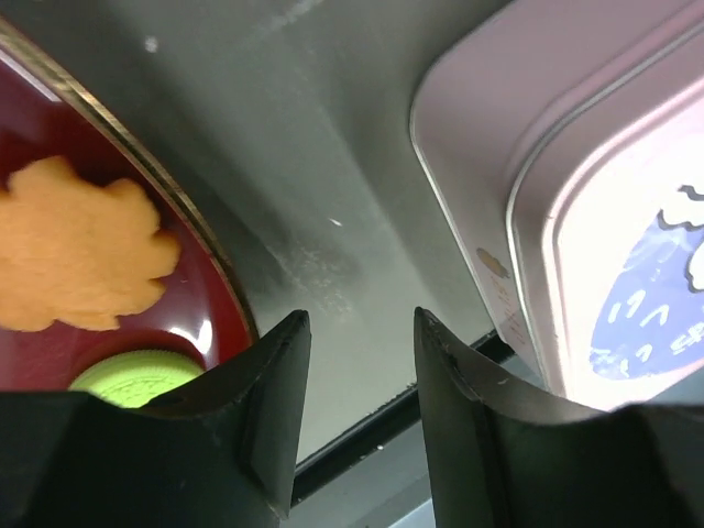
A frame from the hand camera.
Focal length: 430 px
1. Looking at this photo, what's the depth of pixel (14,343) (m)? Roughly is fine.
Estimated at 0.12 m.
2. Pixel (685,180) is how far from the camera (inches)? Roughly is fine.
It's roughly 4 in from the lens.
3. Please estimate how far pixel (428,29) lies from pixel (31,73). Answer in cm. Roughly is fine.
Around 9 cm, point to point.
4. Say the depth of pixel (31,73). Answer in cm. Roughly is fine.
It's 7 cm away.
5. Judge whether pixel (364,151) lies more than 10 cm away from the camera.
yes
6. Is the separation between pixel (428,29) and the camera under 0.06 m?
no
